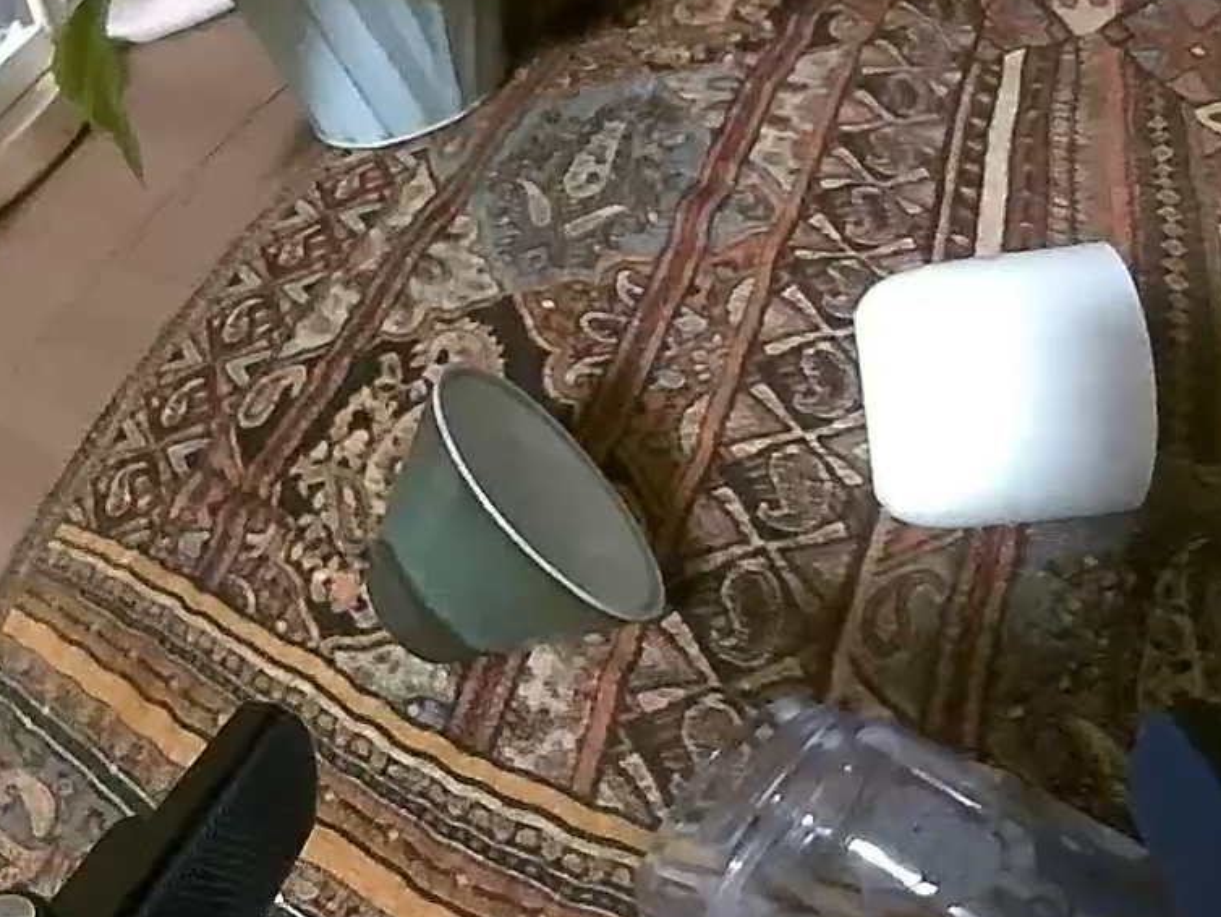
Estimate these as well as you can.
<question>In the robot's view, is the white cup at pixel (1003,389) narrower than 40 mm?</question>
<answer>nope</answer>
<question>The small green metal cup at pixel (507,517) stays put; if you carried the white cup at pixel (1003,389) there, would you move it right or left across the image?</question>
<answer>left</answer>
